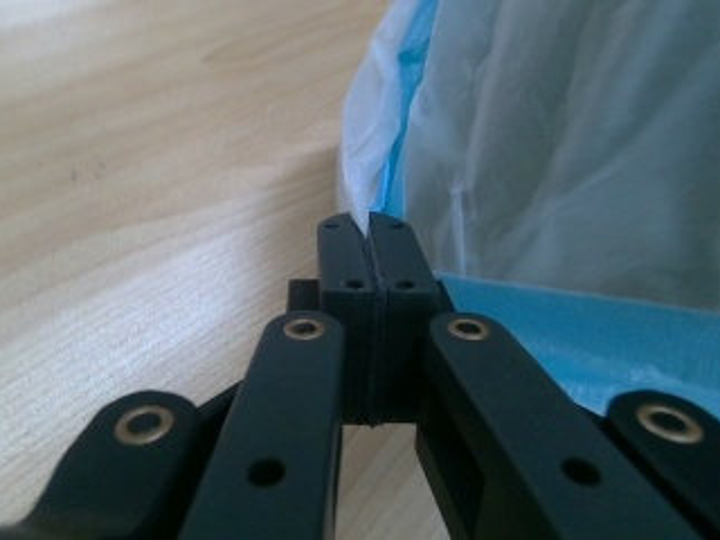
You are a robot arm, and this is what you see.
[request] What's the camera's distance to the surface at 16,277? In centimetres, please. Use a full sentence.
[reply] The distance between the lens and the surface at 16,277 is 16.3 centimetres.
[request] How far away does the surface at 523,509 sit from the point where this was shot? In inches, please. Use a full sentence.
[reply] In camera coordinates, the surface at 523,509 has a depth of 2.0 inches.
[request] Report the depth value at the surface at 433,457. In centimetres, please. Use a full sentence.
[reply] The surface at 433,457 has a depth from the camera of 7.9 centimetres.
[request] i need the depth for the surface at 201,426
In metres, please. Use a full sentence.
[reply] The surface at 201,426 lies at roughly 0.062 metres from the camera.
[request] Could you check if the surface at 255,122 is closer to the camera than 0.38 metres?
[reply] yes
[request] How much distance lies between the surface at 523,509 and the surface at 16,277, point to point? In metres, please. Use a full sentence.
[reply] The 3D distance between the surface at 523,509 and the surface at 16,277 comes to 0.178 metres.
